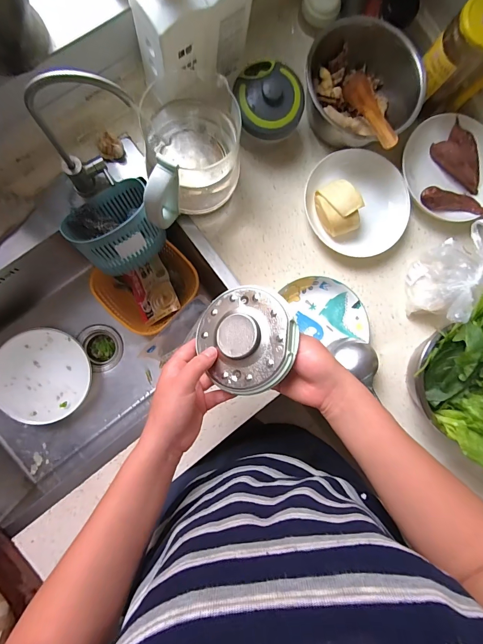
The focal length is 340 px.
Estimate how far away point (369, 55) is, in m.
0.555
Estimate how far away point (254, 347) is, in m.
0.389
